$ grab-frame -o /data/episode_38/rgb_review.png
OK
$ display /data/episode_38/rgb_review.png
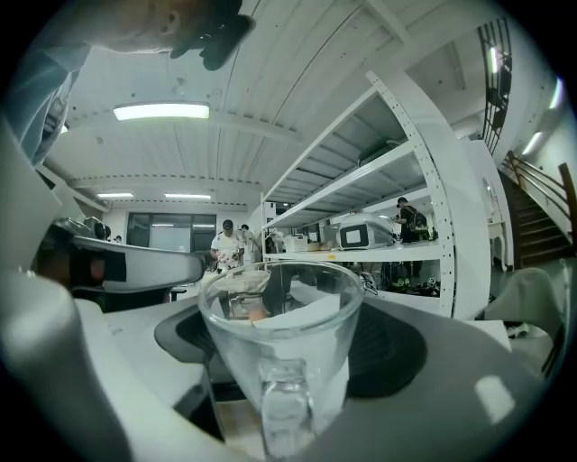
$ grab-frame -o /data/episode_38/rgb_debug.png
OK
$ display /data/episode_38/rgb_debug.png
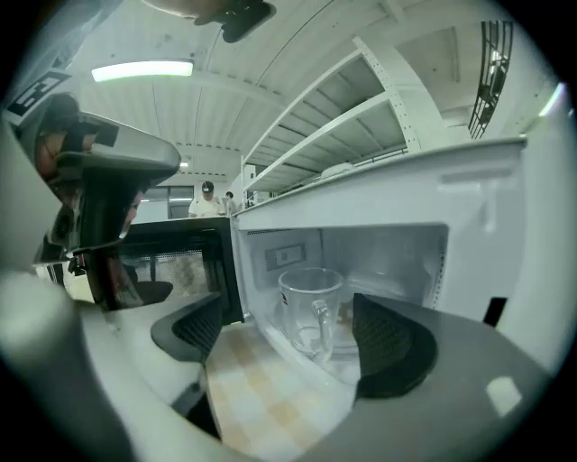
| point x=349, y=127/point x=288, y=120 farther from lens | point x=288, y=120 |
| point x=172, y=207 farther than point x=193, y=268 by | 3.53m |
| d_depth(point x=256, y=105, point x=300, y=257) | 1.33m |
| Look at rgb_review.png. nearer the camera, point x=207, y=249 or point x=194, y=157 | point x=194, y=157 |
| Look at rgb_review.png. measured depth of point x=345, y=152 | 1.01m |
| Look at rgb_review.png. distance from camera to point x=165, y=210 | 3.81m |
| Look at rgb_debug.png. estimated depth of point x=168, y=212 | 3.68m |
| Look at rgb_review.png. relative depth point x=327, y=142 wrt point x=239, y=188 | -2.35m |
